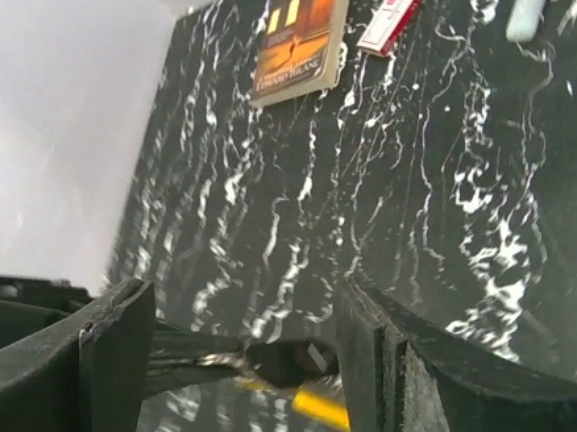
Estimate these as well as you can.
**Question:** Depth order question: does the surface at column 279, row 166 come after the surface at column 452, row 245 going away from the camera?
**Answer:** Yes.

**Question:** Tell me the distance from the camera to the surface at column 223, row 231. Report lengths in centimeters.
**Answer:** Maybe 65 centimetres.

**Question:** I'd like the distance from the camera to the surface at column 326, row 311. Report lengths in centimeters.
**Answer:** About 51 centimetres.

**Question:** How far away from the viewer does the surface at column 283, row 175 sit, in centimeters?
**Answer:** I'd say 61 centimetres.

